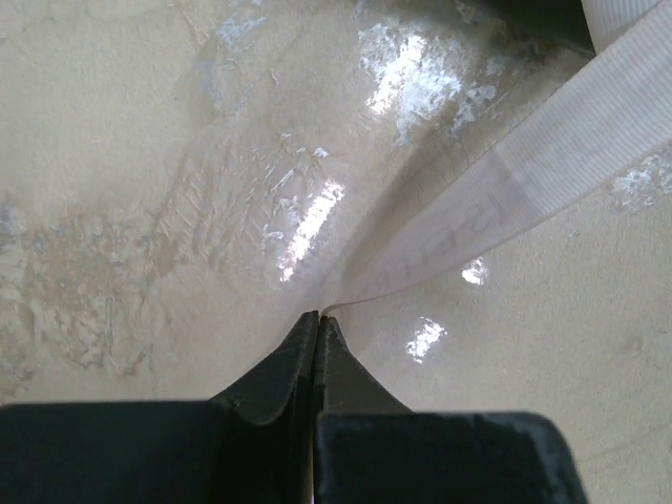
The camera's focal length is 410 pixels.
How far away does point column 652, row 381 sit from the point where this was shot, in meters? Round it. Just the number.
0.17
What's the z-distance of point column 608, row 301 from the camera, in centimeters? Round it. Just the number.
16
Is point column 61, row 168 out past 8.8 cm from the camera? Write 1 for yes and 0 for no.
1
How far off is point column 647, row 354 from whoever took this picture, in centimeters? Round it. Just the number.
17
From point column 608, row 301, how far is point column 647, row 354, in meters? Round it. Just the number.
0.03
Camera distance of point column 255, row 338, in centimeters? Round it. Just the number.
19
